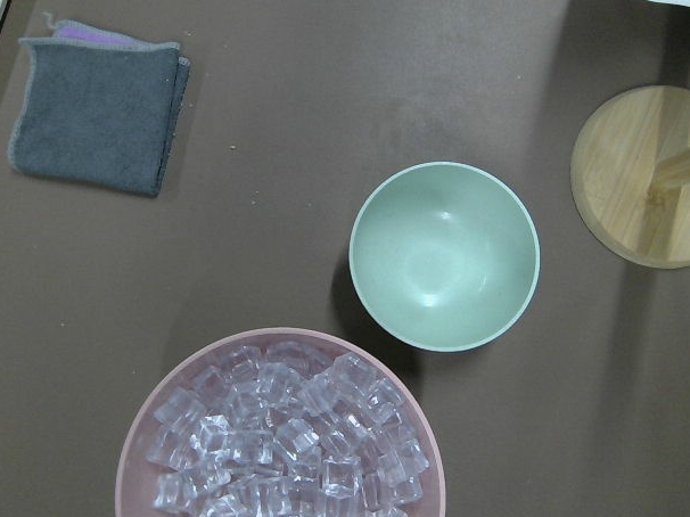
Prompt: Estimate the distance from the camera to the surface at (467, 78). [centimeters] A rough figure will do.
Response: 44 cm.

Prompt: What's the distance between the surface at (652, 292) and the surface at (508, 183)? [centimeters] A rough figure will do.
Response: 15 cm.

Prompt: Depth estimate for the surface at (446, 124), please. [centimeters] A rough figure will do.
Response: 44 cm.

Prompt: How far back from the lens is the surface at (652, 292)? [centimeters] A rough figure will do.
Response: 43 cm.

